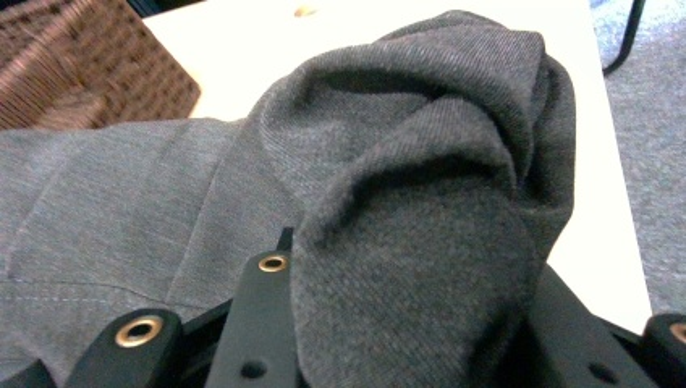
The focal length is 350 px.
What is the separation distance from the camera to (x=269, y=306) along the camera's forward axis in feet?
0.220

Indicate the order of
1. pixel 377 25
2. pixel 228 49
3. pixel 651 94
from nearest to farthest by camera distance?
1. pixel 377 25
2. pixel 228 49
3. pixel 651 94

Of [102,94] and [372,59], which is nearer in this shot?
[372,59]

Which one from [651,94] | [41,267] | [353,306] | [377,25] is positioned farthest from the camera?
[651,94]

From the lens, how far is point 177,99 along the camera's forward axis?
337mm

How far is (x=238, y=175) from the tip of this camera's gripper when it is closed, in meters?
0.056

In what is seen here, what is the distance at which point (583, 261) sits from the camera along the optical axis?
15.9 centimetres

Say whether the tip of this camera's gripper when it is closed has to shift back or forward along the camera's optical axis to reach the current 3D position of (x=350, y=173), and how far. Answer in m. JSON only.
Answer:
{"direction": "back", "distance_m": 0.053}

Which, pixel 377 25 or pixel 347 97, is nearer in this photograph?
pixel 347 97

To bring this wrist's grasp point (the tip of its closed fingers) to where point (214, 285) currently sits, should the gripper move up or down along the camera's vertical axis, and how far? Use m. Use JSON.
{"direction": "down", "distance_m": 0.027}

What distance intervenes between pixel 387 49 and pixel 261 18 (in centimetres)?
41.8

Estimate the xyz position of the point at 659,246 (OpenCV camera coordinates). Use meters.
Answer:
(0.631, 0.105, 0.695)

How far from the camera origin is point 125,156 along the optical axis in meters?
0.147

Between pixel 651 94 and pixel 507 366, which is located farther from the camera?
pixel 651 94

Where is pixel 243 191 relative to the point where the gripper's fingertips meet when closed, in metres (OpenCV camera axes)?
(-0.047, -0.007, 0.022)

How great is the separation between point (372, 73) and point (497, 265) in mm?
40

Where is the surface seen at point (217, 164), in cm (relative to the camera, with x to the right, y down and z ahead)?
(-5.0, -1.2, 14.2)

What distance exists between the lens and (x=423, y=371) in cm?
5.2

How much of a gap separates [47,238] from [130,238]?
0.031 m

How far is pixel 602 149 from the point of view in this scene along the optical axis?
7.37 inches

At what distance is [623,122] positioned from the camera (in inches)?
33.57

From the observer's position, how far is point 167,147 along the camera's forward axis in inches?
5.84

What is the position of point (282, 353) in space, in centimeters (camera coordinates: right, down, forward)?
(-1.0, 2.6, 5.6)

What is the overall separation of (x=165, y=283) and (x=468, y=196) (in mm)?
117

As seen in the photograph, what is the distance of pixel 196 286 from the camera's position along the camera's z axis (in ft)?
0.422

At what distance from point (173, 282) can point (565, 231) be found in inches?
6.91
